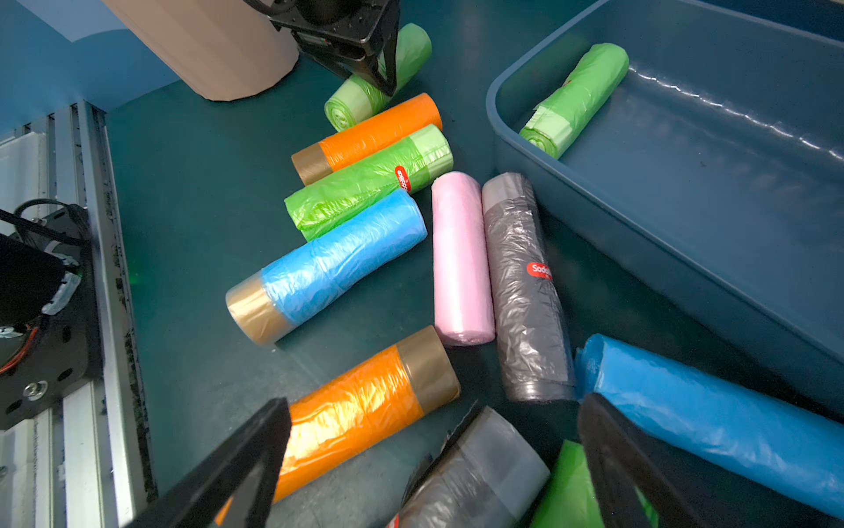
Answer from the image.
Select the object farther from the gripper's fingertips: the bright green roll seen at (561, 118) or the grey roll seen at (534, 349). Format: JSON
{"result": "bright green roll"}
Which lies at a greater distance from the gripper's fingertips, the orange roll seen at (370, 136) or the blue roll seen at (743, 430)? Format: JSON
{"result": "orange roll"}
